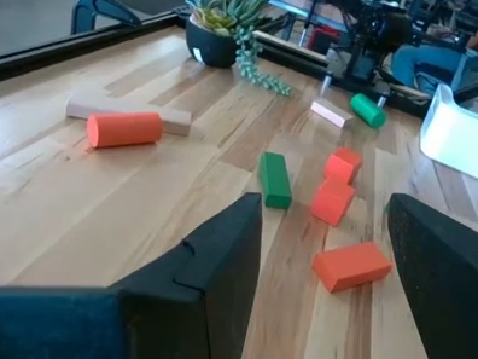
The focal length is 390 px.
Where would you grab the red block at (351, 266), its left or right side, to pull it out toward the nearest side edge of the image?
right

After a 90-degree counterclockwise rotation of the image, is the red block at (351, 266) positioned below or above the green cube at (277, 190)?
above

